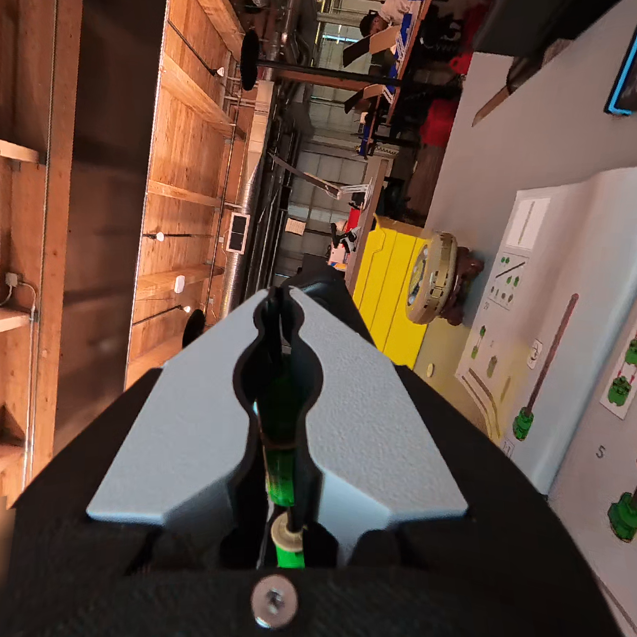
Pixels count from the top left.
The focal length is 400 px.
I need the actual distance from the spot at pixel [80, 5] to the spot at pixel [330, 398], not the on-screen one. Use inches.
Roughly 147 inches
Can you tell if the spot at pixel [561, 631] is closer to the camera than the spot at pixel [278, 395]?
Yep
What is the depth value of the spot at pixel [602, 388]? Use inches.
Roughly 8 inches
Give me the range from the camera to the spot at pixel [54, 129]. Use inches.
Roughly 111 inches
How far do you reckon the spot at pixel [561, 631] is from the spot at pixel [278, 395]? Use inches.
Roughly 3 inches
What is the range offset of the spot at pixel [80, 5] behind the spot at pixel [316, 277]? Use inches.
Roughly 94 inches
